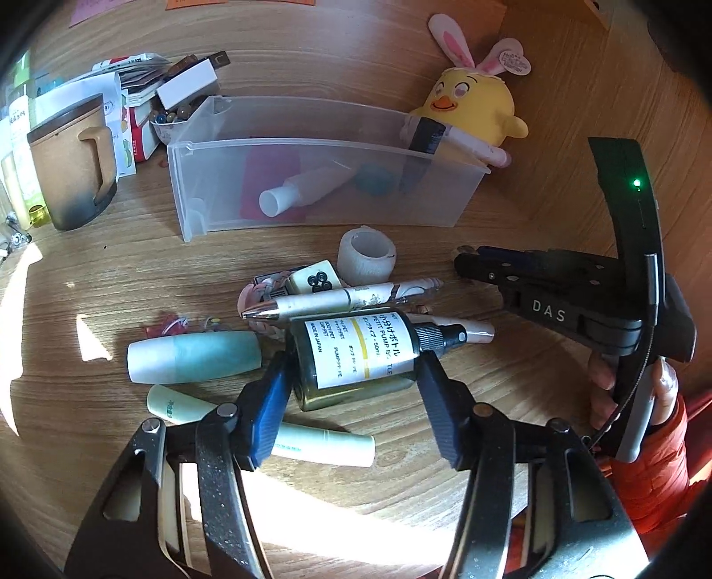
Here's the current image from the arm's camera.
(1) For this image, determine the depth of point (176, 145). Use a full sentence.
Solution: The camera is separated from point (176, 145) by 12.1 cm.
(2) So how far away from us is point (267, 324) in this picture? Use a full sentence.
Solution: Along the camera's viewing axis, point (267, 324) is 13.5 cm out.
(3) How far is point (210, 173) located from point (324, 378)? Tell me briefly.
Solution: Straight-line distance, point (210, 173) to point (324, 378): 14.4 cm.
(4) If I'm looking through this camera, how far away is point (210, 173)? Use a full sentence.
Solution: Point (210, 173) has a depth from the camera of 14.7 cm.
